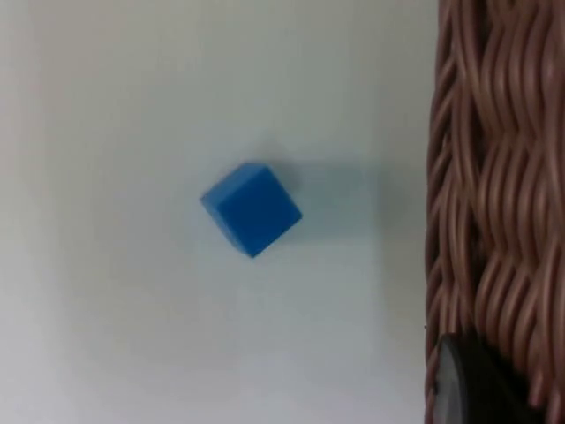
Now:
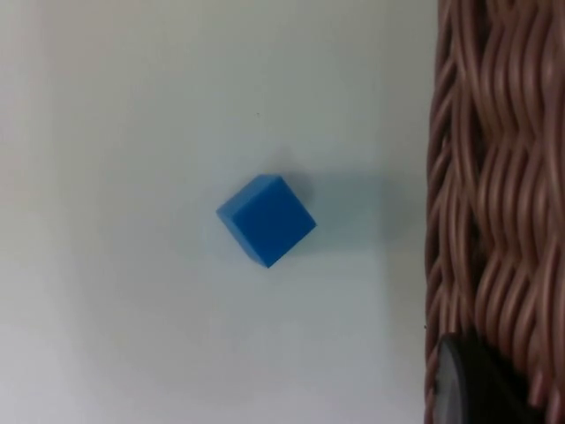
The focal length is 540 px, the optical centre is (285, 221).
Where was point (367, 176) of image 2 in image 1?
[356, 166]
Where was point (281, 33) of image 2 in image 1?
[270, 16]
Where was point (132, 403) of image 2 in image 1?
[112, 392]
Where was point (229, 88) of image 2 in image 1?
[216, 73]
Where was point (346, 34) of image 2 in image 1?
[338, 19]
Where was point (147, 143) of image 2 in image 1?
[130, 128]
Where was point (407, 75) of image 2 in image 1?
[399, 63]
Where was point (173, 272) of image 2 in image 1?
[156, 261]
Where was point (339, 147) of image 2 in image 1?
[328, 136]
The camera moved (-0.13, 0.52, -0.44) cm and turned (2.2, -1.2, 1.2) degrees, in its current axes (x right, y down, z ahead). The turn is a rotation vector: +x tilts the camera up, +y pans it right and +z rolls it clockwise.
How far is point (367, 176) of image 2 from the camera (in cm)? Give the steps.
Same point in image 1: (356, 166)
Lens distortion: small
Without the rotation = (356, 166) rotated by (-2.2, 1.2, -1.2) degrees = (366, 185)
Shift in y = 185 − 176 = 9 px, too small to triangulate
Depth ≈ 28.5 cm
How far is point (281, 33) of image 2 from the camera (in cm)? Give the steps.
Same point in image 1: (270, 16)
Lens distortion: small
Without the rotation = (270, 16) rotated by (-2.2, 1.2, -1.2) degrees = (277, 40)
Shift in y = 40 − 33 = 7 px, too small to triangulate
Depth ≈ 26.4 cm
